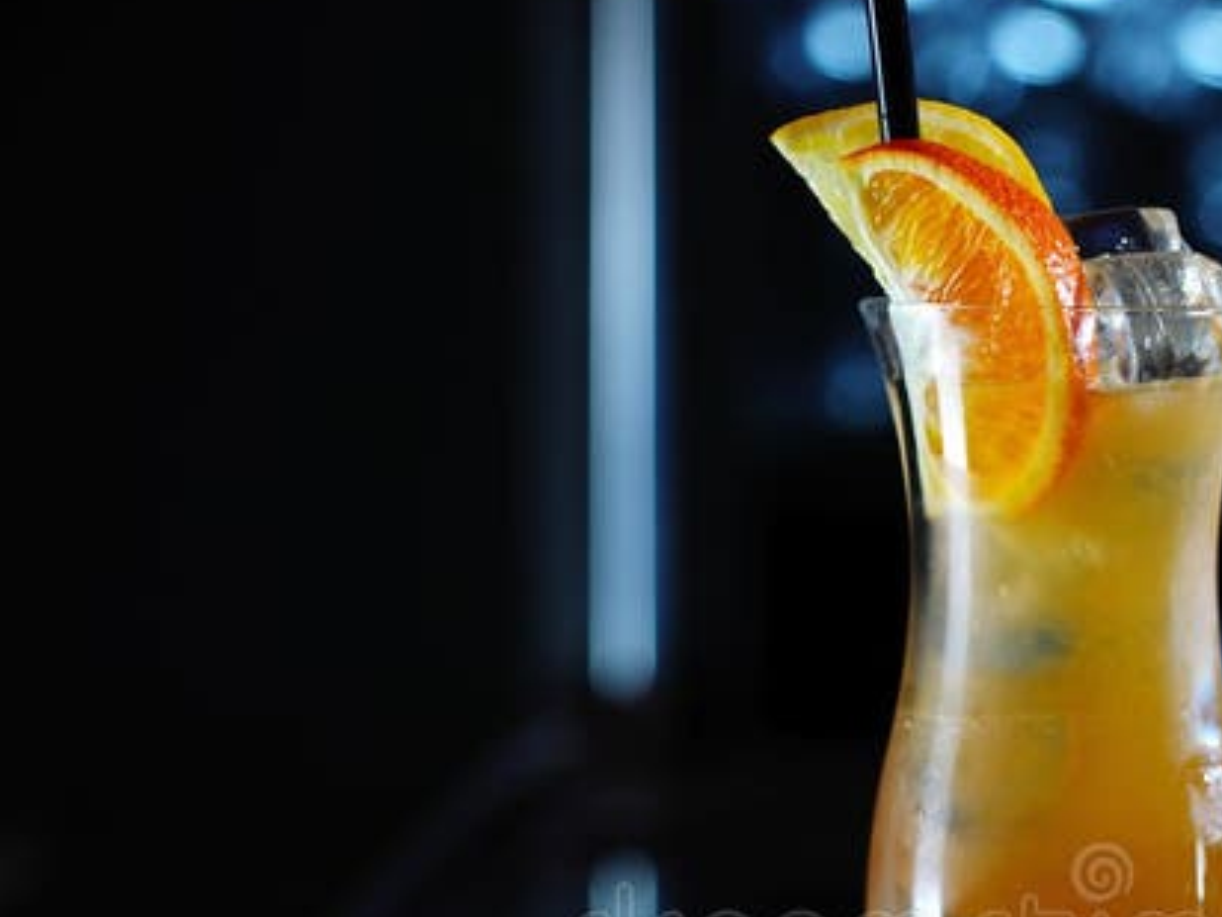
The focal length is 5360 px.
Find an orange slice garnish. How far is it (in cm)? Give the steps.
Position in the image: (977, 301)
Edge pixels: (864, 108), (1045, 491)
Span in the image = sqrt((1045 - 864)^2 + (491 - 108)^2) = 424 px
True span: about 7.6 cm
Depth = focal length * true span / span in the image = 5360 * 7.6 / 424 = 96.1 cm
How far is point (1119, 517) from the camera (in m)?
0.980
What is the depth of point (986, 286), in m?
0.955
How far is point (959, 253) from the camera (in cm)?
95.7
